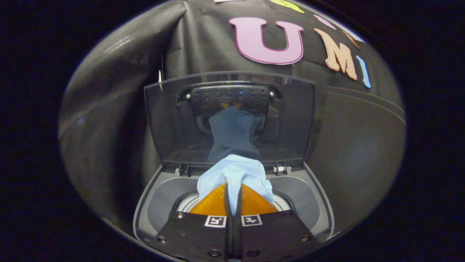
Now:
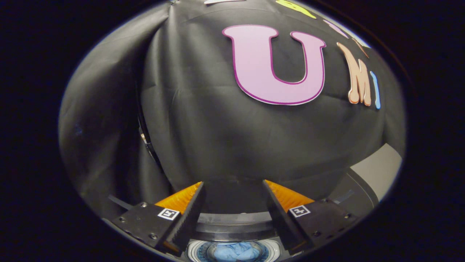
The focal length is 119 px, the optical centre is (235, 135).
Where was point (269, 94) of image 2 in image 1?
[261, 56]
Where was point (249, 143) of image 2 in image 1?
hidden
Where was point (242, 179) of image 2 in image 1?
hidden
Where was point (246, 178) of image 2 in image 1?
hidden
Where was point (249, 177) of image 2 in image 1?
hidden
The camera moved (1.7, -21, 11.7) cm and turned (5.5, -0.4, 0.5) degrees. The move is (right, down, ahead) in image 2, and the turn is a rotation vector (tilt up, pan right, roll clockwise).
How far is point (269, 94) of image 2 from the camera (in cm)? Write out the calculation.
Same point in image 1: (261, 56)
Lens distortion: too large to triangulate
Depth ≈ 25.4 cm
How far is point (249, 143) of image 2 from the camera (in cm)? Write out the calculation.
Same point in image 1: hidden, so can't triangulate
Depth ≈ 31.1 cm
